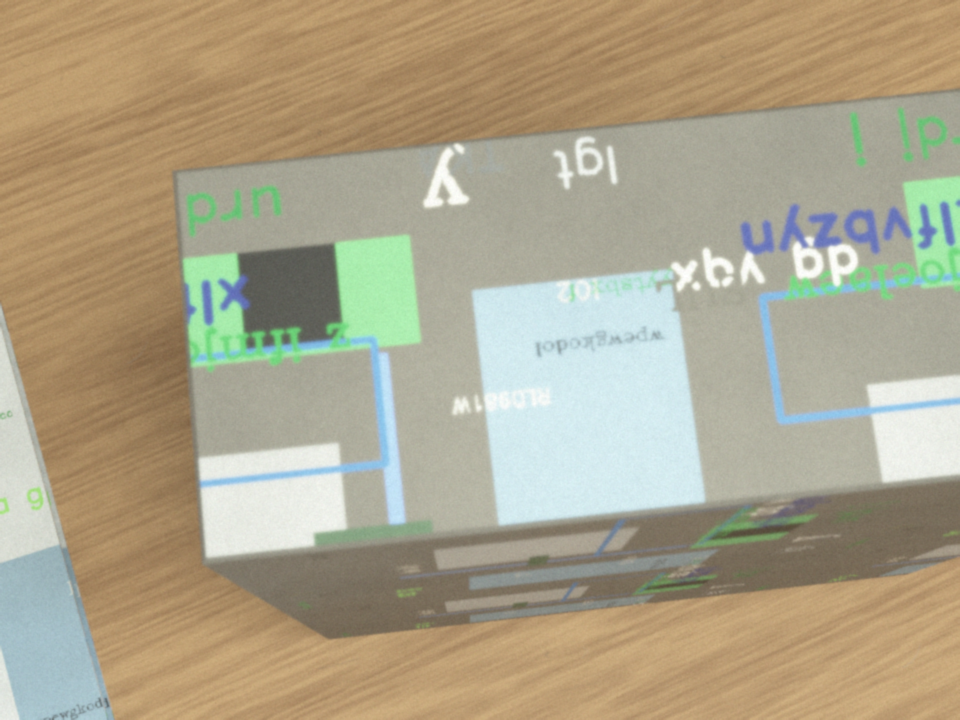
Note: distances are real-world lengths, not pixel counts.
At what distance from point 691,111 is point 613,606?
143 mm

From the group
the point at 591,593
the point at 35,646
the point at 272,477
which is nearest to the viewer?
the point at 272,477

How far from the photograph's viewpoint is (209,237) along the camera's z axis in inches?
9.58

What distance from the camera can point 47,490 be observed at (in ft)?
1.477

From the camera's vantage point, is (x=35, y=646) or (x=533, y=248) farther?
(x=35, y=646)

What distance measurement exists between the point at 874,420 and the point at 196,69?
29.1cm

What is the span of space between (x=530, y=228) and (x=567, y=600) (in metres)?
0.170

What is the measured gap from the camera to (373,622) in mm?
395

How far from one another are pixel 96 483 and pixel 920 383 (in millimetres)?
272

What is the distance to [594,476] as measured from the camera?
23.6cm

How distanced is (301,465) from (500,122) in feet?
0.834

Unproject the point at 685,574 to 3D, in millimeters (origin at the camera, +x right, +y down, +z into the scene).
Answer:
(44, 46, 356)

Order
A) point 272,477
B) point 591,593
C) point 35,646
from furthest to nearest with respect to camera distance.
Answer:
point 35,646
point 591,593
point 272,477

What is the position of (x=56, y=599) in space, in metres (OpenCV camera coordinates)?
(-0.111, 0.063, 0.436)

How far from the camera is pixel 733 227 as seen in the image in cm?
24.4

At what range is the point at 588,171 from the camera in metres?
0.246

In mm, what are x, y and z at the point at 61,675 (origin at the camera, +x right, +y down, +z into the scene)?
(-109, 82, 432)

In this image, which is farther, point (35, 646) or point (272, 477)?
point (35, 646)

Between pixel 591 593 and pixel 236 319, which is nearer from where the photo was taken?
pixel 236 319

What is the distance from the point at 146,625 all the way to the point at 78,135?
0.459ft

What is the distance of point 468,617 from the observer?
16.40 inches

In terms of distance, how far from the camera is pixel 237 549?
9.20 inches

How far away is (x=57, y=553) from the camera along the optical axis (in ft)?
1.439
